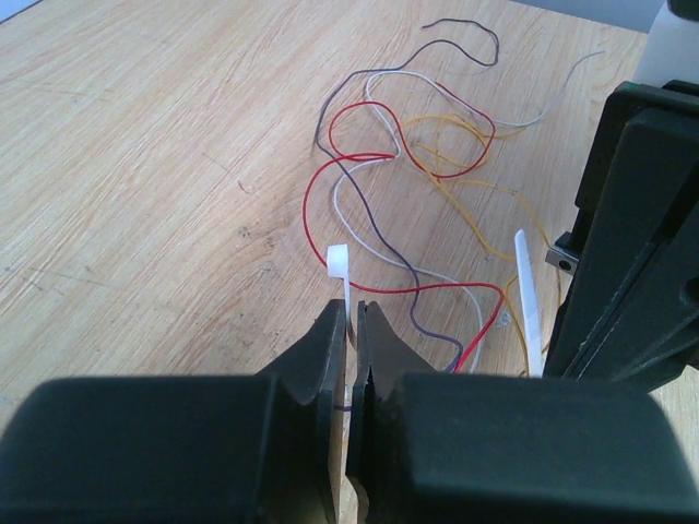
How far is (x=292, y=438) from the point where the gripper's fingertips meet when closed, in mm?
102

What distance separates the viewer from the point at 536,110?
398 millimetres

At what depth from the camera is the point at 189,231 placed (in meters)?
0.297

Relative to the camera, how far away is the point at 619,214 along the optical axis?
0.136 meters

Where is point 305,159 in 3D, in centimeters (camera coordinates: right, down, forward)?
(-3.6, -8.3, 34.3)

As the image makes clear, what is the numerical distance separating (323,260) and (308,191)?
6.3 cm

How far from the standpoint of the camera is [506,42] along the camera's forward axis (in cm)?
46.3

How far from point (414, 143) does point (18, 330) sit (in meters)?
0.308

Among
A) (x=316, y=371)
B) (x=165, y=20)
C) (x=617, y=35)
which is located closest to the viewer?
(x=316, y=371)

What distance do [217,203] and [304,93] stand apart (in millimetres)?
147

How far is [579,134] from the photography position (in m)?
0.383

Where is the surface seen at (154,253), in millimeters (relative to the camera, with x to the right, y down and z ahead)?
(-131, -6, 285)

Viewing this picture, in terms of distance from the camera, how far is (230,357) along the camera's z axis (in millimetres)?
249

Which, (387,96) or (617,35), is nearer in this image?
(387,96)

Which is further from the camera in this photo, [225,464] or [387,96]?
[387,96]

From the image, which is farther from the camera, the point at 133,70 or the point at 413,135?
the point at 133,70

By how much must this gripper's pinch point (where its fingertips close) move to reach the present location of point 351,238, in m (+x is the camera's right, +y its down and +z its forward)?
(0.007, -0.036, 0.152)

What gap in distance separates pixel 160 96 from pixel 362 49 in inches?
8.00

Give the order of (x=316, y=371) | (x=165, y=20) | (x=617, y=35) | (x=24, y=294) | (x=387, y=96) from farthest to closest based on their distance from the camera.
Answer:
(x=617, y=35) > (x=165, y=20) > (x=387, y=96) > (x=24, y=294) > (x=316, y=371)

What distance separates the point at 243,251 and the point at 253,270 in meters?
0.017

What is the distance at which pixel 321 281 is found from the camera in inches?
11.09

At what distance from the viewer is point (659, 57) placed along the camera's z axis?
0.135m

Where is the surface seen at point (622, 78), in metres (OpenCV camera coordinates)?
(0.283, -0.193, 0.440)

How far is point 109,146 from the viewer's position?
0.338 meters

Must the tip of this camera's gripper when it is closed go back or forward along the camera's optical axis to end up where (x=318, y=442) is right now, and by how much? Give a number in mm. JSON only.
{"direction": "back", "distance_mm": 92}

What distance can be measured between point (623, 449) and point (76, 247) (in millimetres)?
325

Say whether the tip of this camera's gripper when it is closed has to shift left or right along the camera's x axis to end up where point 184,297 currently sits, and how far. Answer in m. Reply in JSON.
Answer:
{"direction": "left", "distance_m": 0.098}
